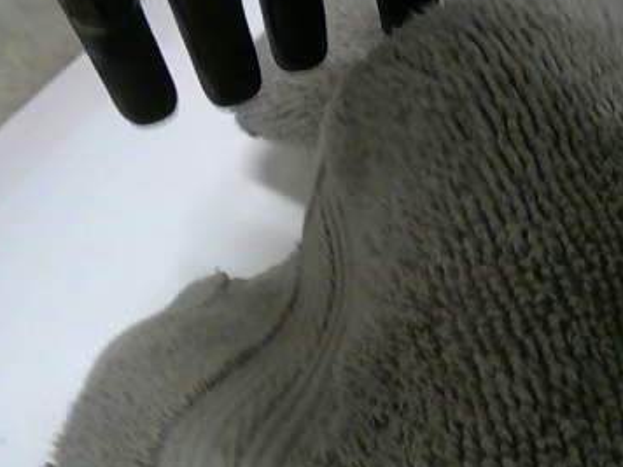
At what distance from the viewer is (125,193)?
37.2cm

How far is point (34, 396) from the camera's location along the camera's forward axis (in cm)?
29.9

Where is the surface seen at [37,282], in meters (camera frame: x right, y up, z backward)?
(-0.134, -0.024, -0.360)

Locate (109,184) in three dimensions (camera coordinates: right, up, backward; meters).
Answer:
(-0.108, 0.027, -0.389)

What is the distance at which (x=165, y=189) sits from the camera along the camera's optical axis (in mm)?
352

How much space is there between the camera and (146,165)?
38.0 centimetres

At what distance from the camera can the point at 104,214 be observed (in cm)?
36.7

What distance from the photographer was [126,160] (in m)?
0.398

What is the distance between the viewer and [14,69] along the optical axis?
0.598 metres

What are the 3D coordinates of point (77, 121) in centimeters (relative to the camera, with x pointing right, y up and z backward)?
(-15.6, 7.6, -48.9)

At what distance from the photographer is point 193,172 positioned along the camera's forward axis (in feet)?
1.146

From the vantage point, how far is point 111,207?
14.55 inches
